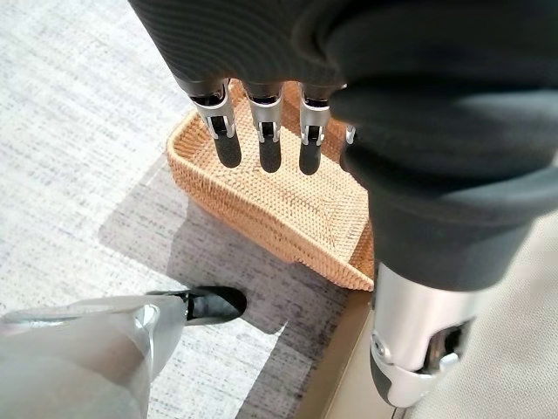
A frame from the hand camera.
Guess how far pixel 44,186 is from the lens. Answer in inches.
19.1 inches.
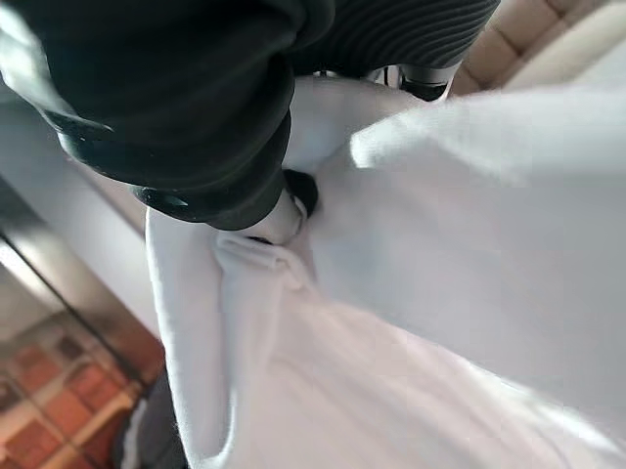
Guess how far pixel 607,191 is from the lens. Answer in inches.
2.9 inches.
